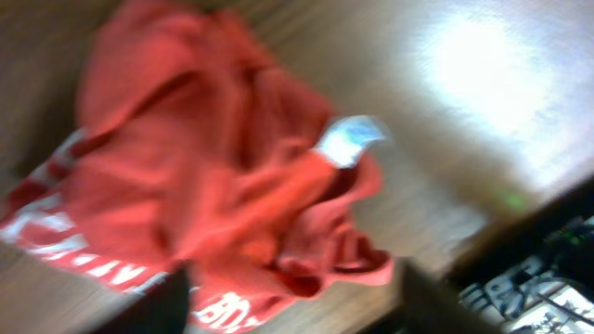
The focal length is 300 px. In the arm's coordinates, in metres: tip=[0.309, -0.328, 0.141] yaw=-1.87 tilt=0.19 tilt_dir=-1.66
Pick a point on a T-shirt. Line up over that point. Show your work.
T-shirt: pixel (213, 167)
Spot straight below the gripper: (265, 152)
Offset right in the image ≈ -0.032 m
Offset up in the image ≈ -0.005 m
Image right, in the arm's axes = (cos(yaw), sin(yaw)) = (cos(-1.87), sin(-1.87)) = (-0.295, -0.956)
Image up, in the arm's axes = (-sin(yaw), cos(yaw)) = (0.956, -0.295)
Move = offset right × image right + offset up × image up = -0.032 × (-0.295, -0.956) + (-0.005) × (0.956, -0.295) = (0.005, 0.032) m
New position = tip + move = (0.309, -0.328) + (0.005, 0.032) = (0.314, -0.296) m
Distance to move = √(0.005² + 0.032²) = 0.032 m
Lined up before moving (within 0.02 m)? 0.032 ≥ 0.02, so no
